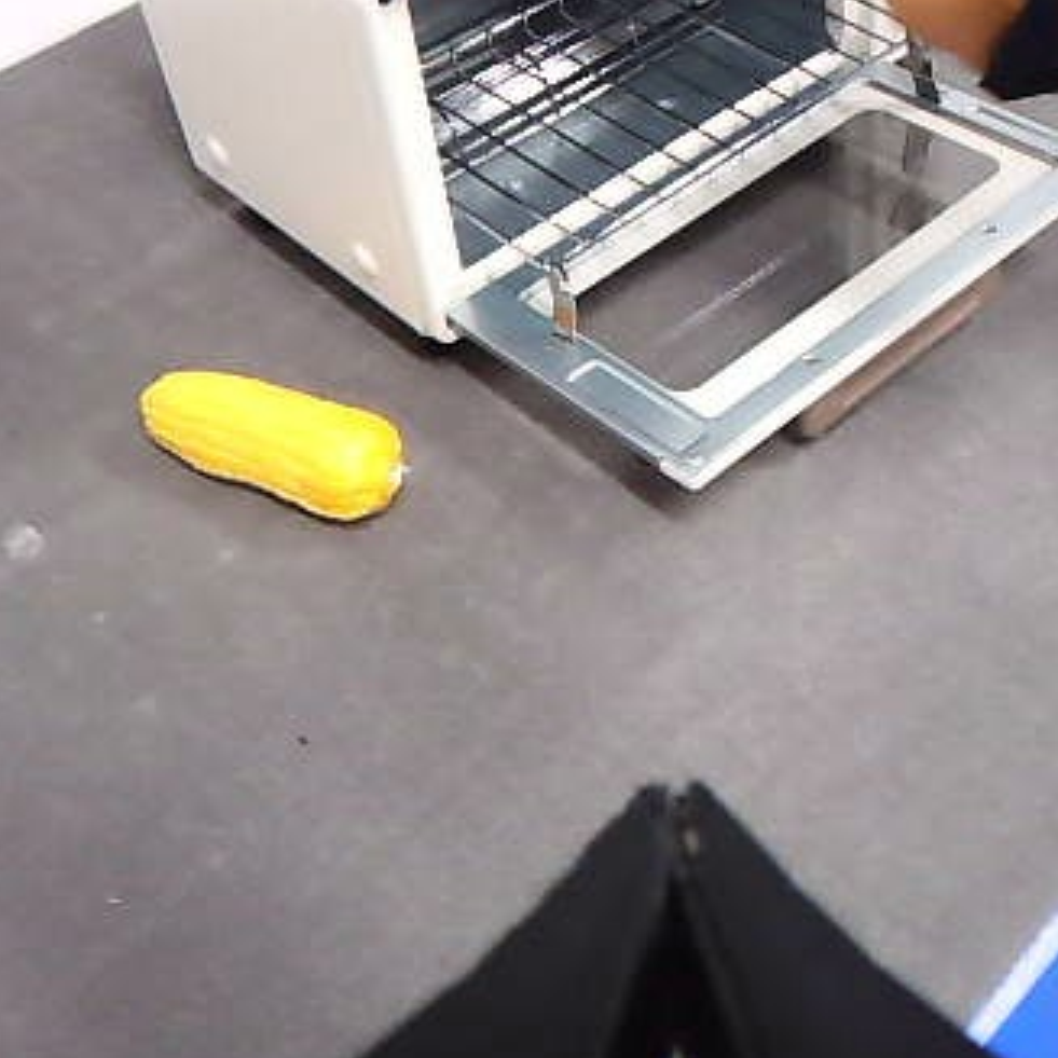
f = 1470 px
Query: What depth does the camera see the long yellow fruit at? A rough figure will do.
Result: 60 cm.
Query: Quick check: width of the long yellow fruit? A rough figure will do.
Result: 4 cm.
